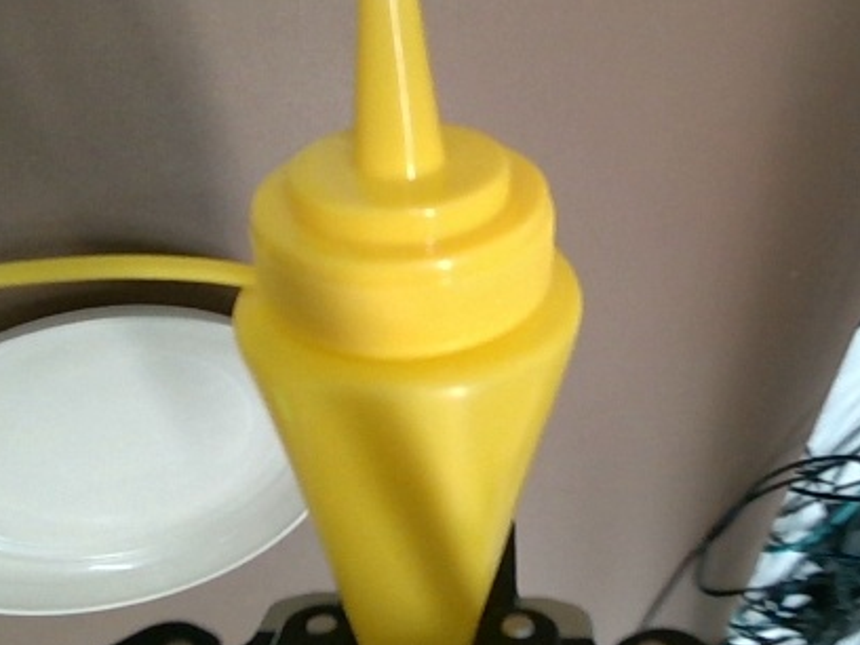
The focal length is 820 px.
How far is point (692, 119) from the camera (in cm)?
39.6
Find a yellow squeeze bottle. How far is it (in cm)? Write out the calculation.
Location: (412, 308)
Edge pixels: (266, 396), (576, 286)
Apparent size = √((576 − 266)² + (396 − 286)²) = 329 px
Real size ≈ 3.7 cm
Depth = focal length × real size / apparent size = 820 × 3.7 / 329 = 9.2 cm
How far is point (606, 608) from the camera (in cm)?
82.6
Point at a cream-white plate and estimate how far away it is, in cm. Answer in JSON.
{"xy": [83, 464], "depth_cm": 36.9}
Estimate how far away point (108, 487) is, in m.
0.387
